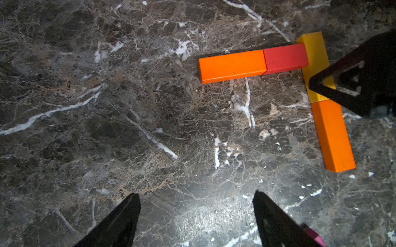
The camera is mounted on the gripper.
**Question:** From where this photo was taken, how far away is the stem orange bar @ [332, 136]?
**Answer:** About 18.6 centimeters

**Question:** How distant is the stem orange bar @ [332, 136] from the spot at pixel [225, 47]?
**Answer:** About 18.5 centimeters

**Question:** What depth does the camera see the spot at pixel [225, 47] at?
**Answer:** About 20.1 centimeters

**Question:** From this vantage point, how far off is the spot at pixel [218, 151]?
**Answer:** About 18.8 centimeters

